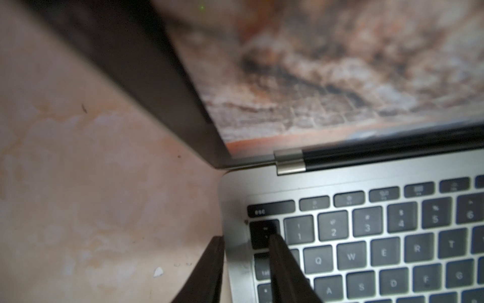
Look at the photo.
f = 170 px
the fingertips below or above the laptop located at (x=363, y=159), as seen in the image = below
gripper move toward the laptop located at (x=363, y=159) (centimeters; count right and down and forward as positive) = [5.9, -4.6, 1.1]
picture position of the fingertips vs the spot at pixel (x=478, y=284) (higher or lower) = higher
